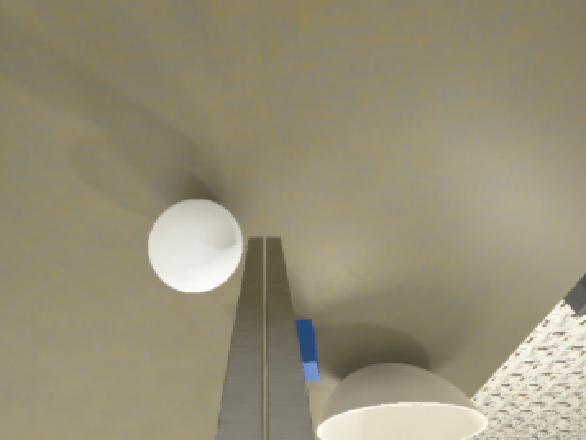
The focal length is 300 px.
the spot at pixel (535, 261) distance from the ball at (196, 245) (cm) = 19.8
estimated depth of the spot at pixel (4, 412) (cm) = 36.2
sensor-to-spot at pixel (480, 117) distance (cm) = 12.9
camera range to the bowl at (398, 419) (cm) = 33.4
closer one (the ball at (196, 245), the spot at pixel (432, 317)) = ball at (196, 245)
